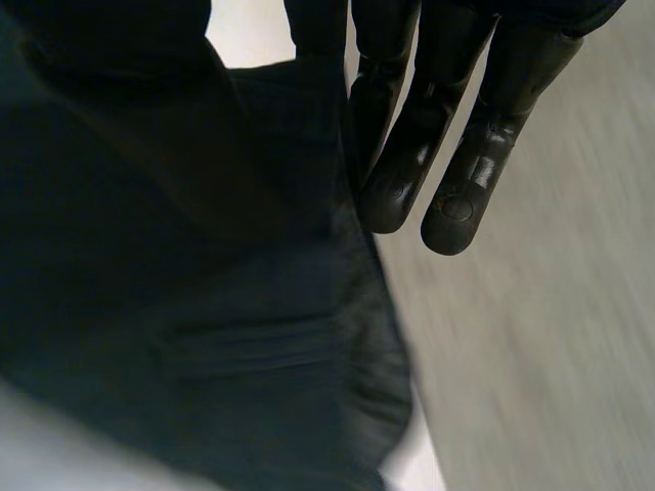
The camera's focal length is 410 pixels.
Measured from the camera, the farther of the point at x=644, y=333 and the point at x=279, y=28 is the point at x=279, y=28.
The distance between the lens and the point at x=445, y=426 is 59.6 cm.
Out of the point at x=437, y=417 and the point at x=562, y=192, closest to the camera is the point at x=562, y=192.
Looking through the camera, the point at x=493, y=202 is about 56.4 cm away.
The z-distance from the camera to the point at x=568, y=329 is 51.9 cm.
